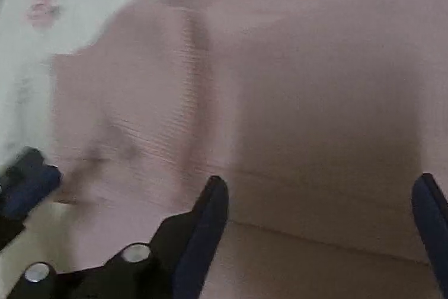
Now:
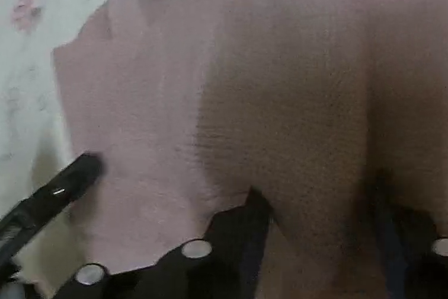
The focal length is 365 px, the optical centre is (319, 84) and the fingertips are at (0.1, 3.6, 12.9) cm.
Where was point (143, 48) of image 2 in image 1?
[156, 46]
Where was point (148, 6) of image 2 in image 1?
[171, 6]
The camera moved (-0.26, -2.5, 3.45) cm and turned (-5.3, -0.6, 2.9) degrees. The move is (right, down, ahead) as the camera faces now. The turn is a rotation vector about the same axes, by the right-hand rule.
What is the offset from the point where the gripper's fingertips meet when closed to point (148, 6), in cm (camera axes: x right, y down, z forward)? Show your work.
Same point in image 1: (171, 6)
Lens distortion: significant, but it mostly cancels in the depth
Without the rotation = (171, 6) rotated by (5.3, 0.6, -2.9) degrees = (167, -22)
Parallax in y = -22 − 6 = -28 px
Pixels from centre = -22 − 84 = -106 px
Depth = (focal length × move down − pixels from centre × move ahead) / parallax = (365 × (-2.5) − (-106) × 3.45) / (-28) = (-912.5 − (-365.7)) / (-28) = -546.8 / (-28) = 19.5 cm
Right of the camera ≈ -10.1 cm
Down from the camera ≈ -4.6 cm
Offset = (right, down, depth) − fingertips = (-10.1, -4.6, 19.5) − (0.1, 3.6, 12.9) = (-10.2, -8.2, 6.6) cm
If I closed now, would that point be between the fingertips? no
